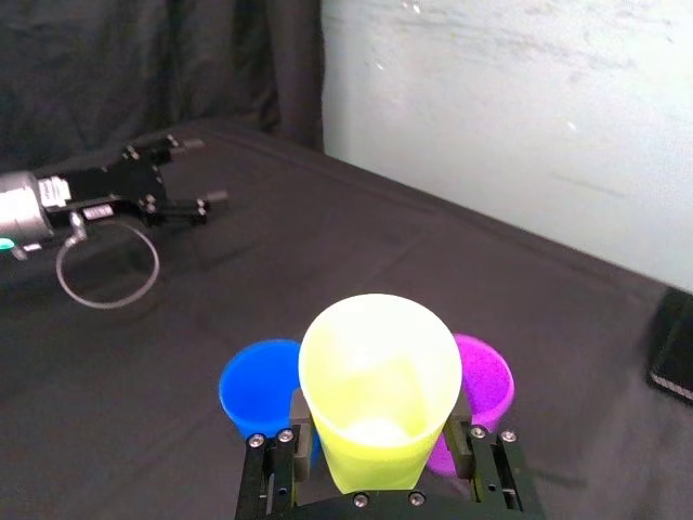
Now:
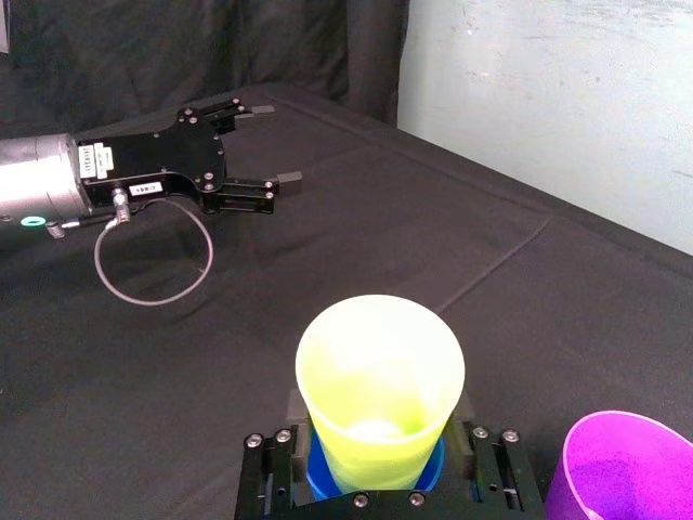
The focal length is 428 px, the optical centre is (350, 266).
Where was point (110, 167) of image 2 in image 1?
[67, 196]
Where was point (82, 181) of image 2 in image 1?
[44, 208]
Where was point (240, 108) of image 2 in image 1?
[175, 144]
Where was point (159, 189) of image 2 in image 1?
[110, 212]
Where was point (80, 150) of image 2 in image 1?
[40, 183]
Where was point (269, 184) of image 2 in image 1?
[201, 203]
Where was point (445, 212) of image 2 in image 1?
[357, 219]
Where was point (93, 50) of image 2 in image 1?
[37, 96]
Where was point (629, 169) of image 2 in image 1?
[518, 175]
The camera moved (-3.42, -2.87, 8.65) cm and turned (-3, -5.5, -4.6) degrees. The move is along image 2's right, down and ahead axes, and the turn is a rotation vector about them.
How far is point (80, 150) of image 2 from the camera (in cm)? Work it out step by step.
Same point in image 1: (40, 183)
Lens distortion: small
With the camera's turn undone = (40, 183) rotated by (3, 5.5, 4.6) degrees = (103, 143)
Disparity in x = 103 − 80 = 23 px
Pixels from centre = 103 − 350 = -247 px
Depth = (focal length × move right − pixels from centre × move ahead) / disparity = (428 × (-3.42) − (-247) × 8.65) / 23 = (-1463.76 − (-2136.55)) / 23 = 672.79 / 23 = 29.3 cm
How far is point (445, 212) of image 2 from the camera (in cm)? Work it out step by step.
Same point in image 1: (357, 219)
Lens distortion: small
With the camera's turn undone = (357, 219) rotated by (3, 5.5, 4.6) degrees = (403, 198)
Disparity in x = 403 − 445 = -42 px
Pixels from centre = 403 − 350 = 53 px
Depth = (focal length × move right − pixels from centre × move ahead) / disparity = (428 × (-3.42) − 53 × 8.65) / (-42) = (-1463.76 − 458.45) / (-42) = -1922.21 / (-42) = 45.8 cm
